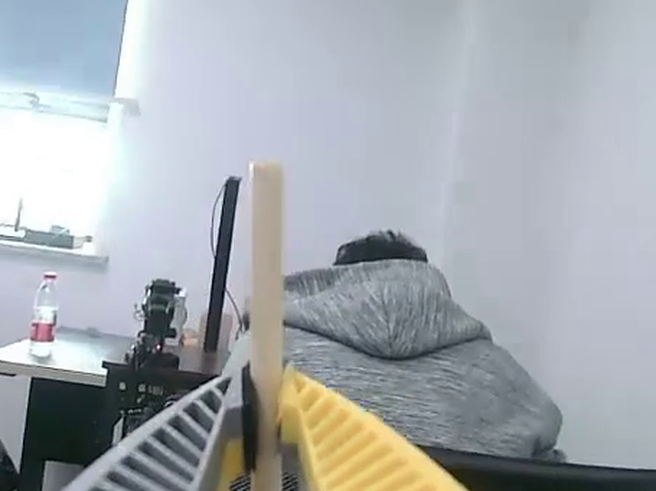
Q1. depth check: point [622, 45] beyond point [140, 3]?
A1. nope

Q2. depth check: point [640, 120] beyond point [289, 149]?
A2. nope

Q3. depth check: point [154, 377] beyond point [297, 150]?
A3. nope

Q4. In this picture, how far from the camera is point [266, 98] (cm)?
A4. approx. 205 cm

Q5. How far are point [622, 45] and point [154, 377] from each other (cm)?
A5. approx. 128 cm

